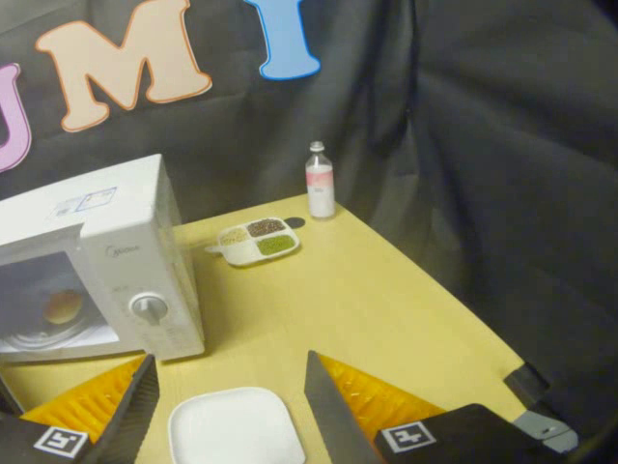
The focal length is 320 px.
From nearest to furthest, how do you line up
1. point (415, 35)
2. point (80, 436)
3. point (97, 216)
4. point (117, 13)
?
point (80, 436) < point (97, 216) < point (117, 13) < point (415, 35)

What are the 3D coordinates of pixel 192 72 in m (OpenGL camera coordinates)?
(-0.235, 0.410, -0.567)

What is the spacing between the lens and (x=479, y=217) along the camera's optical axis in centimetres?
77.1

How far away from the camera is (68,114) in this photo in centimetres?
49.0

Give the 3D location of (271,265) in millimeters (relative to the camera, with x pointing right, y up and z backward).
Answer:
(-69, -71, -577)

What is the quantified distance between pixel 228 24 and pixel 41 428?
2.561 ft

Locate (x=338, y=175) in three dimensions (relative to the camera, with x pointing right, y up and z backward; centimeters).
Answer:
(8.7, 17.7, -85.4)

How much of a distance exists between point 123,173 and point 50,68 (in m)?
0.421

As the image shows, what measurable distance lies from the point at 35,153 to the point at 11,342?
20.07 inches

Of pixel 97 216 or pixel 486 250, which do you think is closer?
pixel 97 216

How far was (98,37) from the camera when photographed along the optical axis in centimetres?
42.5

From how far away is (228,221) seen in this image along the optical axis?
29.57 inches

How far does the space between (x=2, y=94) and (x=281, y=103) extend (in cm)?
71.0

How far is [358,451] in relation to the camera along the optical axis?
7.2 cm

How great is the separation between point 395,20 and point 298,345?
928mm

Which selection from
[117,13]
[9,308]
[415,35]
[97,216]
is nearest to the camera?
[97,216]

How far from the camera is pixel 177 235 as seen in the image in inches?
16.46

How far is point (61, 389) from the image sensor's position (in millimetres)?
291

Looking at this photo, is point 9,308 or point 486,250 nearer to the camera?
point 9,308

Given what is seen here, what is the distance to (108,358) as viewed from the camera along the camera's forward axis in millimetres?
362

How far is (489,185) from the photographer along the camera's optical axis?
700mm

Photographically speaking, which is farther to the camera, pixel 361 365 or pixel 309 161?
pixel 309 161

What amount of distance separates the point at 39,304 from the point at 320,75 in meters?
0.858
